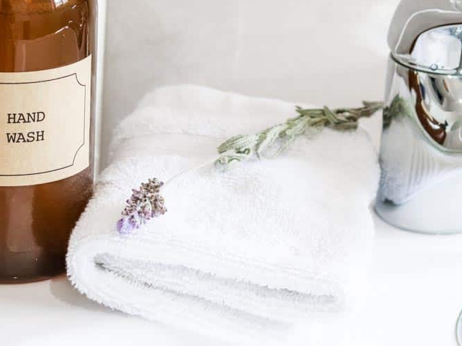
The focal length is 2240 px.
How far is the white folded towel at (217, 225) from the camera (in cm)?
88.1
